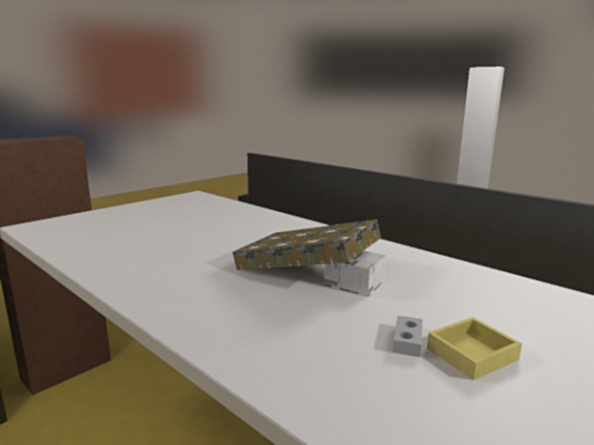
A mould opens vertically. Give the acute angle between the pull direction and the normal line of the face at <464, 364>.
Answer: 90 deg
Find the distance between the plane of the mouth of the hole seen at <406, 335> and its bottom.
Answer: 0.010 m
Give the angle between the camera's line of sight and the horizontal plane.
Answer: 17 deg
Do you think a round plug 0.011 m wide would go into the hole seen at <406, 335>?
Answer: Yep
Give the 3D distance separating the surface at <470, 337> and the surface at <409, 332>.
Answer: 0.095 m
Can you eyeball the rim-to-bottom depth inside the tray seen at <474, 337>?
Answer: 0.020 m
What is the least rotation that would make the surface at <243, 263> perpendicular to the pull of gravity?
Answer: 90 deg
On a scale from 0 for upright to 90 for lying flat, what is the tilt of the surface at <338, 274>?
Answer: 0 deg
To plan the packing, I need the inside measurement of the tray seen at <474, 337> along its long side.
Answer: 0.080 m
